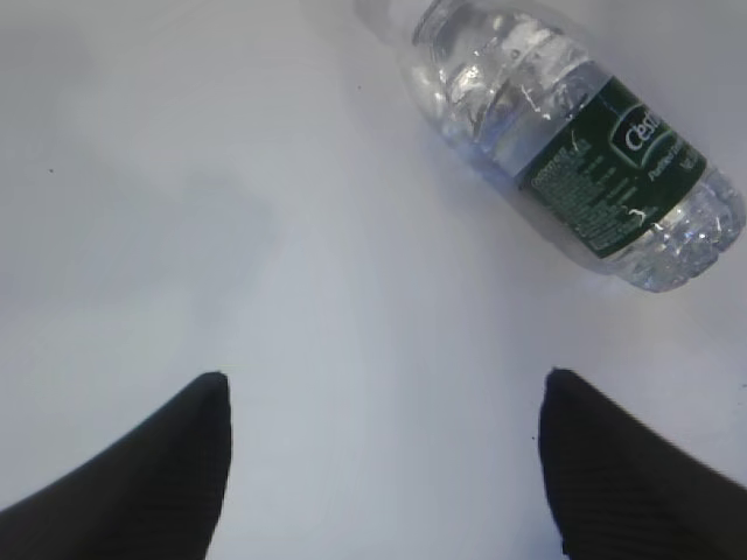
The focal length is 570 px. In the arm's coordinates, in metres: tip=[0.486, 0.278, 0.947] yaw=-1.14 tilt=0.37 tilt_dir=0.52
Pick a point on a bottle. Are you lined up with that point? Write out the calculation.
Bottle: at (573, 152)
Where the gripper would land: (391, 324)
Gap right in the image: about 0.074 m
Gap up in the image: about 0.076 m
Image right, in the arm's axes = (cos(yaw), sin(yaw)) = (cos(-1.14), sin(-1.14)) = (0.418, -0.909)
Image up, in the arm's axes = (-sin(yaw), cos(yaw)) = (0.909, 0.418)
Move = gap right * image right + gap up * image up = 0.074 * (0.418, -0.909) + 0.076 * (0.909, 0.418) = (0.100, -0.035) m
Goal = tip + move = (0.486, 0.278) + (0.100, -0.035) = (0.586, 0.243) m
Distance to move = sqrt(0.100^2 + (-0.035)^2) = 0.106 m
Lined up (within 0.02 m)? 0.106 >= 0.02, so no
